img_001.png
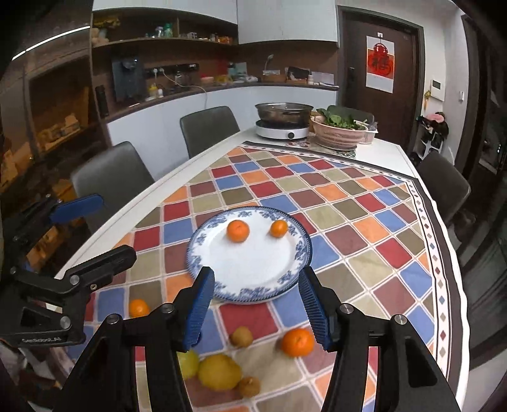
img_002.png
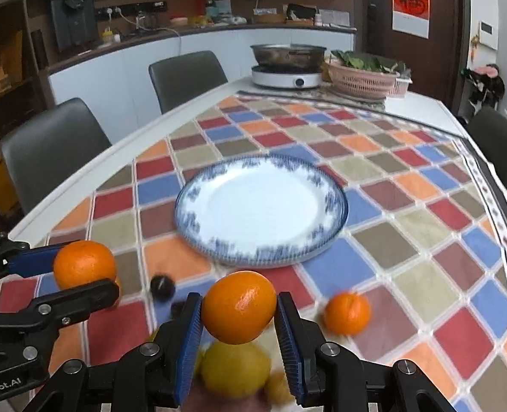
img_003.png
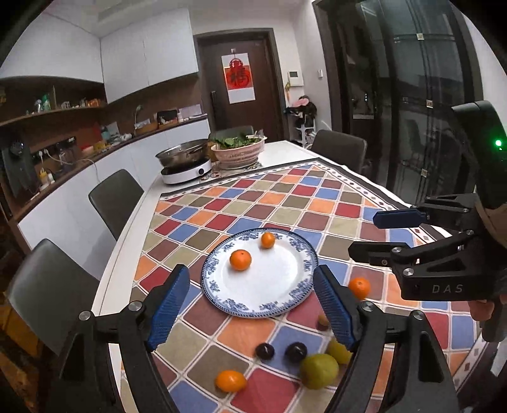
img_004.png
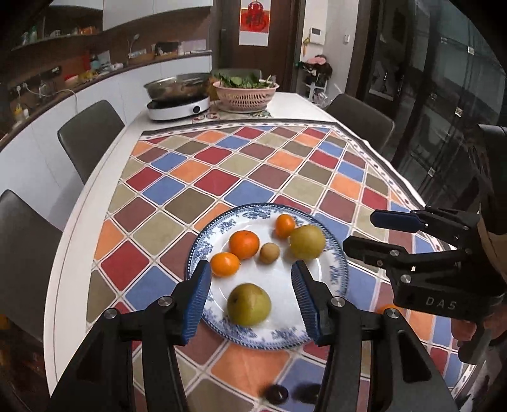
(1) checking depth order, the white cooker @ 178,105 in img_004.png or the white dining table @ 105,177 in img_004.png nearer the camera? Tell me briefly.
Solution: It looks like the white dining table is nearer.
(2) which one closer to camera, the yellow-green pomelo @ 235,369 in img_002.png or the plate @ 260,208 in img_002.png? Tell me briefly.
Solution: That's the yellow-green pomelo.
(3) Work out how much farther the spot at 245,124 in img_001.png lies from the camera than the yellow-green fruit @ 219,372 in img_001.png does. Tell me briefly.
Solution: Close to 166.7cm.
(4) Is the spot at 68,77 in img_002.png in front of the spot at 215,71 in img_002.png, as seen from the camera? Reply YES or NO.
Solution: YES
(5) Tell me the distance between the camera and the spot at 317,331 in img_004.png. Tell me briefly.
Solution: Close to 6.7cm.
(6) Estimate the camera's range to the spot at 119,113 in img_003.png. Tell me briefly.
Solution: Maybe 162.4cm.
